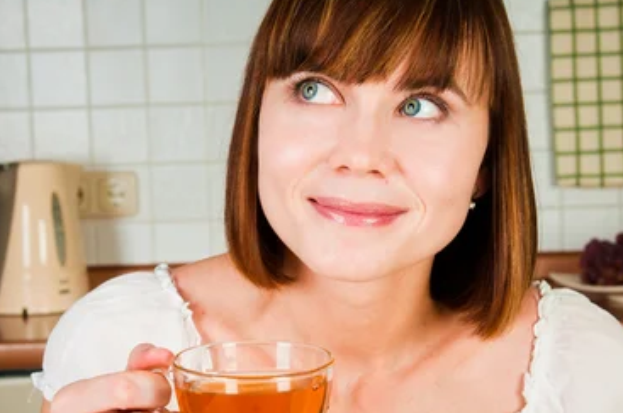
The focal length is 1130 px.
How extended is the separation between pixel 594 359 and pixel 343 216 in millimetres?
394

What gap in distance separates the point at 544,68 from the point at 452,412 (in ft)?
4.74

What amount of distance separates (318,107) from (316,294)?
27 cm

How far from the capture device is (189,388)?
798 mm

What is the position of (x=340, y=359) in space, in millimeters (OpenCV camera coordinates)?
(33, 173, 1271)

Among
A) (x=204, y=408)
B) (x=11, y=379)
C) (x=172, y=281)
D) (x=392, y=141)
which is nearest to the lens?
(x=204, y=408)

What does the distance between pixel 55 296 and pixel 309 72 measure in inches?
52.0

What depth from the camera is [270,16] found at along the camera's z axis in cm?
110

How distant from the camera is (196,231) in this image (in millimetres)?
2564

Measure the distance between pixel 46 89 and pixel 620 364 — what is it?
1.65 m

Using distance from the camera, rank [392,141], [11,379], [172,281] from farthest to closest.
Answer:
[11,379] > [172,281] > [392,141]

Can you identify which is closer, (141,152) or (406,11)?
(406,11)

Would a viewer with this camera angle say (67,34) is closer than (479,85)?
No

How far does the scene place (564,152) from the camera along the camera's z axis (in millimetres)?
2515

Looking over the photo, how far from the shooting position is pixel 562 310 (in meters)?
1.31

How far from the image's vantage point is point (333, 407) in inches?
49.5

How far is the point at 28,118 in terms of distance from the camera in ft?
8.32

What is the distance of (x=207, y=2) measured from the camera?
2532 millimetres

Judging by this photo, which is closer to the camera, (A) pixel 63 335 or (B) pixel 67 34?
(A) pixel 63 335

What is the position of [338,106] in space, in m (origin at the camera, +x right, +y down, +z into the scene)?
(0.03, -0.09, 1.06)

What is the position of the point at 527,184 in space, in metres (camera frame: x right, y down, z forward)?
(0.23, -0.02, 1.22)

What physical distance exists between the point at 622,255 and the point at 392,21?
4.36 feet

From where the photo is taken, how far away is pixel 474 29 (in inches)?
42.8
